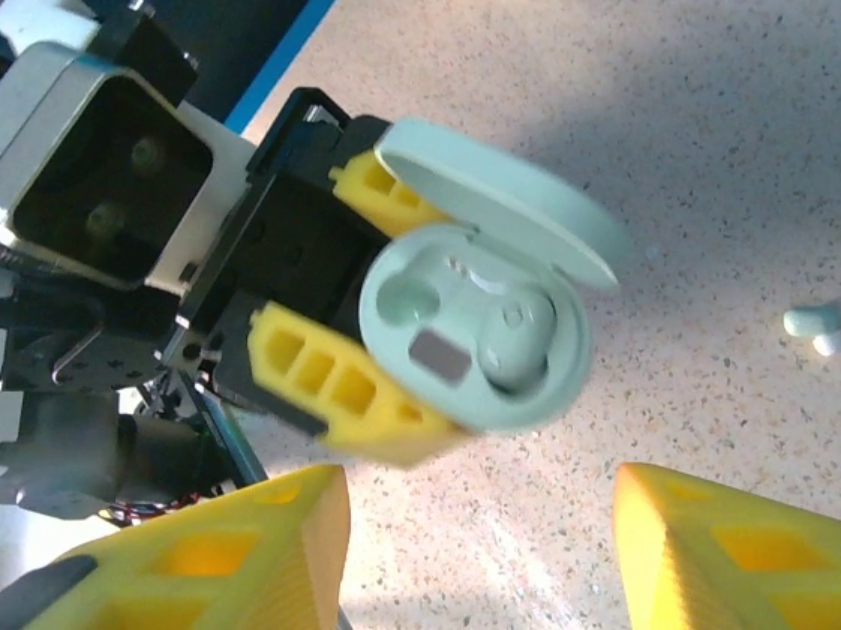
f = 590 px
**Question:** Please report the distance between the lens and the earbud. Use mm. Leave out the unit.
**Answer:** 127

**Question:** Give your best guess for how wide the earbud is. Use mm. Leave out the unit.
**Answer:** 15

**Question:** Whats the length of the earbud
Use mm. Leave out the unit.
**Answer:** 23

